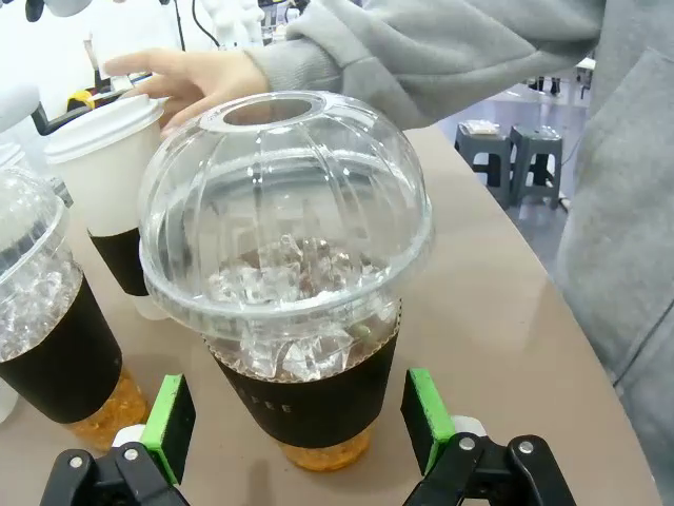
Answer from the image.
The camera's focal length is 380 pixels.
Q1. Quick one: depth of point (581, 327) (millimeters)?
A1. 263 mm

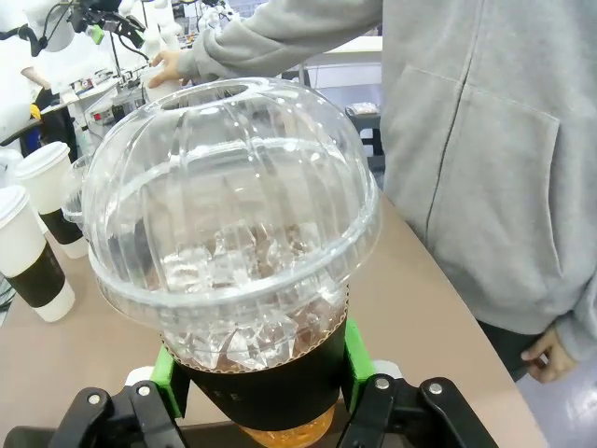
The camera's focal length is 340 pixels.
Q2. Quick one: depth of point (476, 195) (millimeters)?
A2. 333 mm

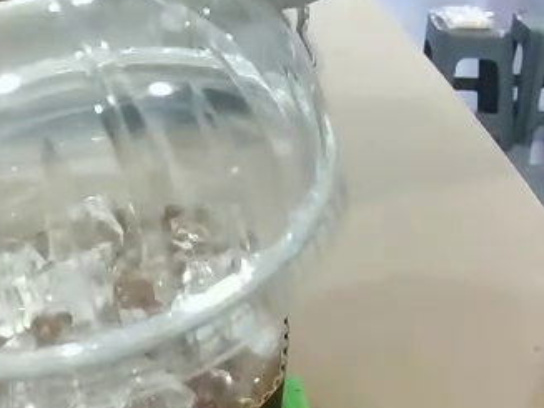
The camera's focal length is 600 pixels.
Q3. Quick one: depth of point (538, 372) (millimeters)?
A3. 226 mm

